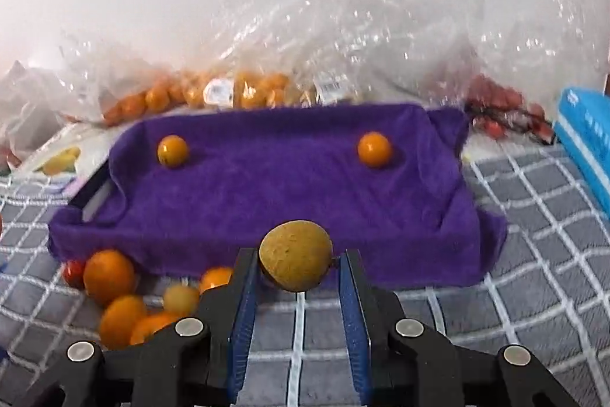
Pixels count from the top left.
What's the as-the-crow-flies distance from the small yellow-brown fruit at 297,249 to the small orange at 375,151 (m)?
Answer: 0.225
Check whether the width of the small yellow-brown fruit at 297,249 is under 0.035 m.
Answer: yep
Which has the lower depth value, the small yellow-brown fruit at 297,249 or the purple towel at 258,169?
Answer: small yellow-brown fruit
